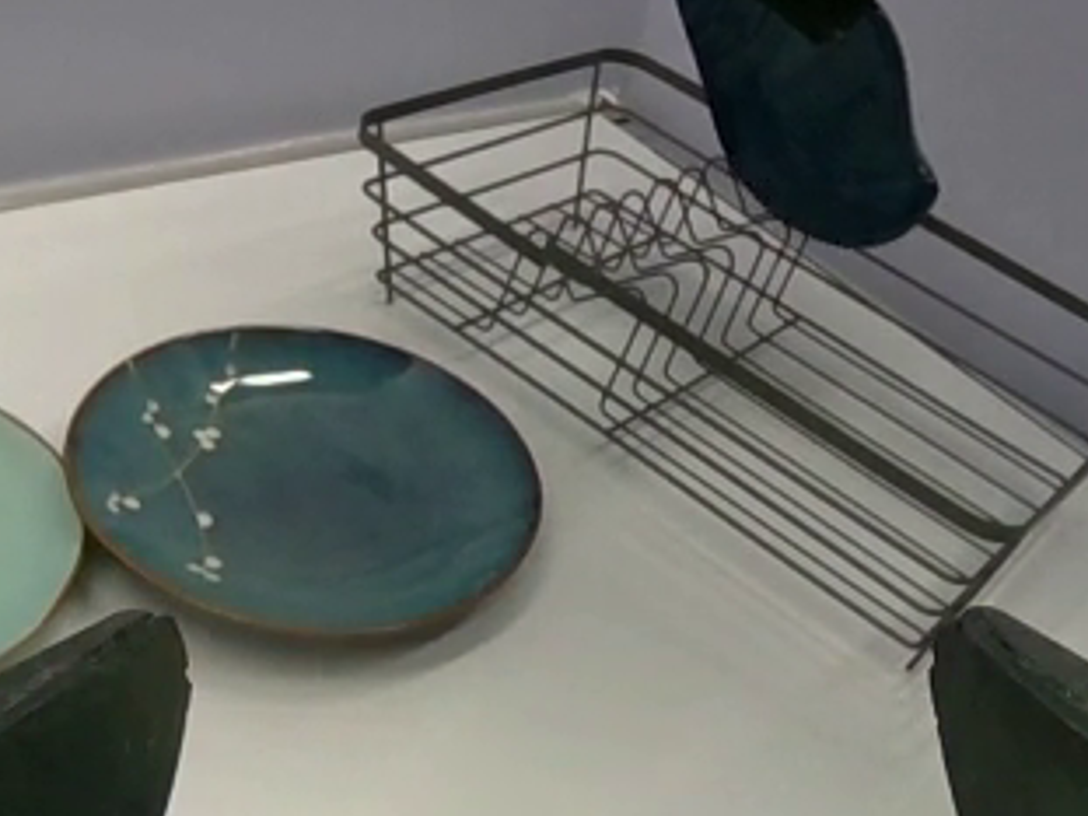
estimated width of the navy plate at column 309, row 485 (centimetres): 20.6
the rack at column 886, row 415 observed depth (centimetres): 82.7
